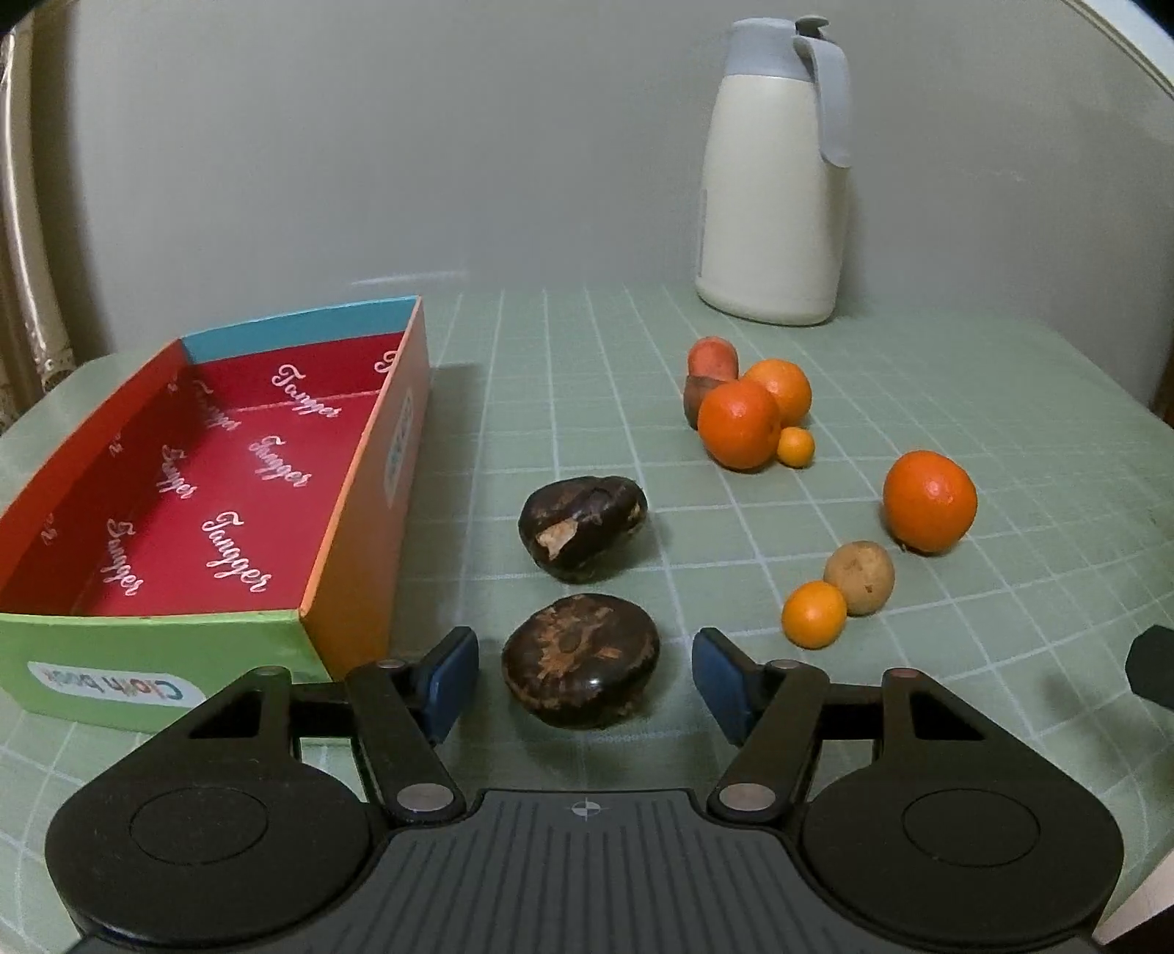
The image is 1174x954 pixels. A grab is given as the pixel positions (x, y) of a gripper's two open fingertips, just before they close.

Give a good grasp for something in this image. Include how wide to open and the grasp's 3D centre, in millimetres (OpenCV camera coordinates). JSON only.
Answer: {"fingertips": [[460, 685], [703, 685]], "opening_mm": 69, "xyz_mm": [-1, 51, 149]}

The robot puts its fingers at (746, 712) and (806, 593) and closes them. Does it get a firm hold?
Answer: No

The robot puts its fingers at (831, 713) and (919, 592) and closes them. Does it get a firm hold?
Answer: No

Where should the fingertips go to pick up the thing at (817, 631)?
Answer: [[787, 575], [881, 649]]

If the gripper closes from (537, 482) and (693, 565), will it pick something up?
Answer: No

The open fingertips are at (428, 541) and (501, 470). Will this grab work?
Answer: No

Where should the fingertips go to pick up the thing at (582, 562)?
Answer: [[499, 510], [670, 594]]

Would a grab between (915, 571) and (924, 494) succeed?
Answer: Yes

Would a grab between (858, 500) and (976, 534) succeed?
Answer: Yes

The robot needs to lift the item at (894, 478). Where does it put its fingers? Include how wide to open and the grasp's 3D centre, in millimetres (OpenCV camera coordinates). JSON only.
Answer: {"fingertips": [[840, 508], [993, 554]], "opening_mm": 74, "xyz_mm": [137, 10, 196]}

